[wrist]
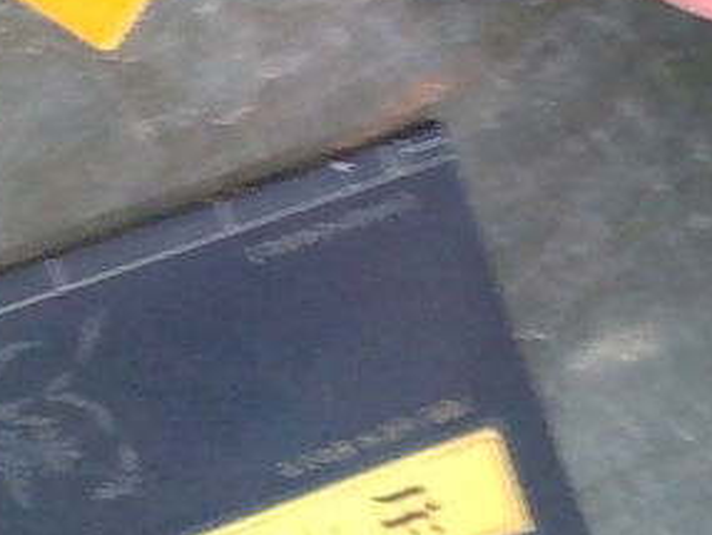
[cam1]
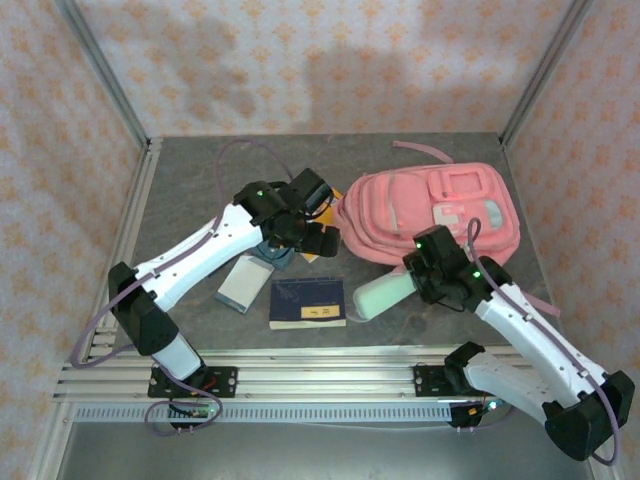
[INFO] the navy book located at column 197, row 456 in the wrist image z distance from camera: 27.6cm
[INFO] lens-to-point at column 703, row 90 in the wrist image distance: 30.7cm
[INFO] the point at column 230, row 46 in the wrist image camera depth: 27.4cm
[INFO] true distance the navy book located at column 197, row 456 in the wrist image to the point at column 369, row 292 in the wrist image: 6.6cm
